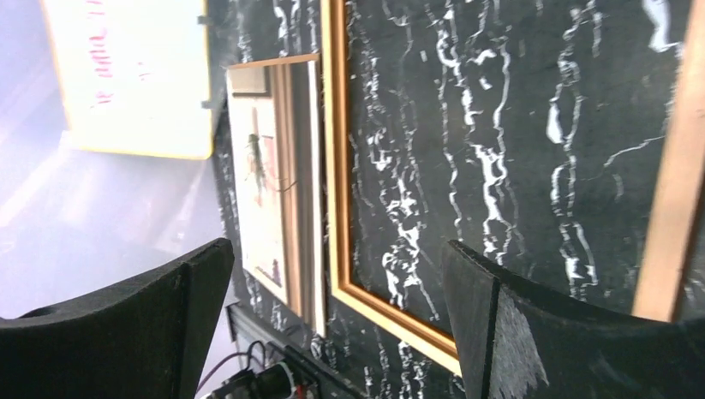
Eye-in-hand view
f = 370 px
1. Say whether the spot at (x=658, y=107) is located less than 350 millimeters from the camera that shot this. Write 1 for yes and 0 for no.
1
2. Say whether the spot at (x=168, y=252) is located less than 700 millimeters from the camera that shot this. Write 1 for yes and 0 for no.
0
3. Say whether the spot at (x=302, y=289) is located less than 1000 millimeters from the camera that shot this. Write 1 for yes and 0 for no.
1
4. Say whether the spot at (x=122, y=207) is located less than 2000 millimeters from the camera that shot this. Write 1 for yes and 0 for no.
1
5. Say whether the spot at (x=504, y=72) is located less than 180 millimeters from the camera that shot this. Write 1 for yes and 0 for no.
0
6. Say whether the spot at (x=281, y=368) is located less than 370 millimeters from the camera that shot this. Write 1 for yes and 0 for no.
0
7. Under 620 millimeters from the camera, the spot at (x=550, y=153)? Write 1 for yes and 0 for no.
1
